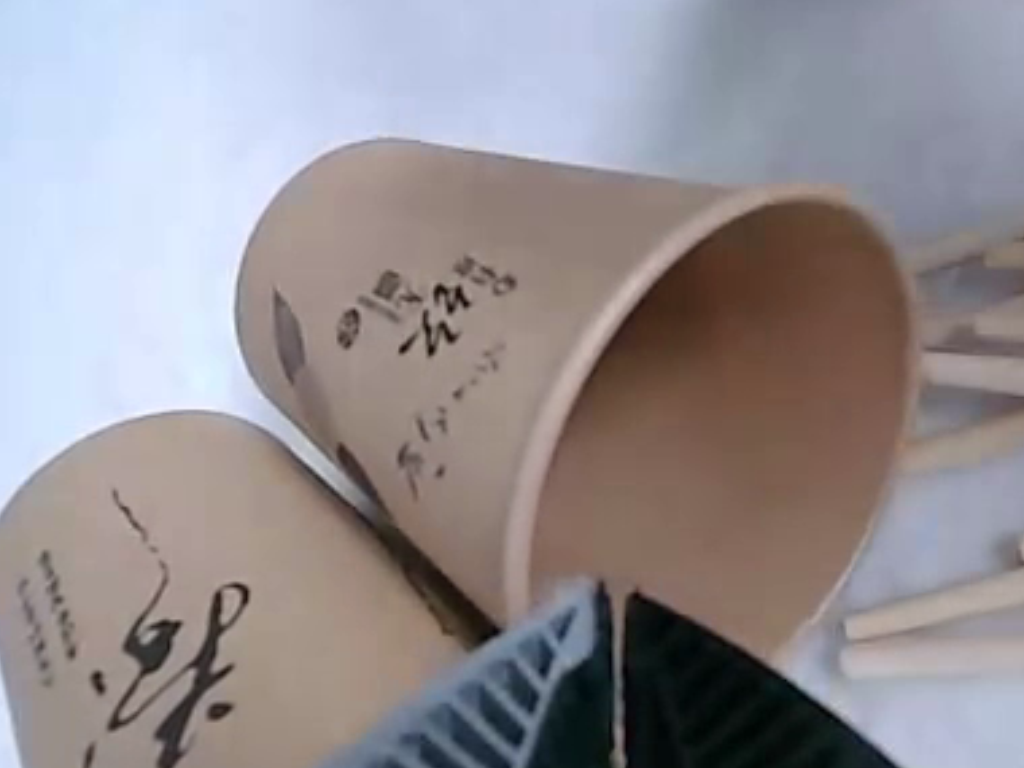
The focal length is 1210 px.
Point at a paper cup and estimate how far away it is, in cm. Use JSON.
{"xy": [629, 378], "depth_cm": 20.5}
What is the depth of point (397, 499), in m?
0.153
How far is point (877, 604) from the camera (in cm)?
19.0
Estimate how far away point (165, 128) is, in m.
0.294
